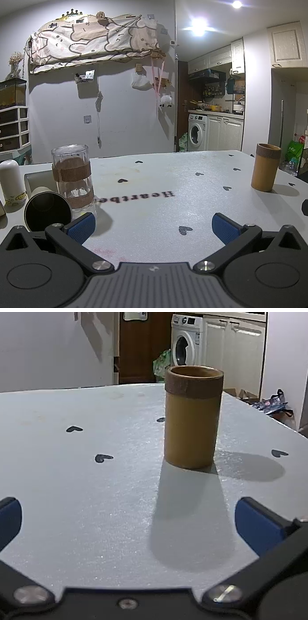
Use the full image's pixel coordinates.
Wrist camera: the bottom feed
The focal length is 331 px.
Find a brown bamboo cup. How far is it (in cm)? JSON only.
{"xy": [194, 417], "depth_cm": 39.0}
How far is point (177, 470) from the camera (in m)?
0.409
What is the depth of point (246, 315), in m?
2.119
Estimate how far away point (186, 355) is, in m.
3.059
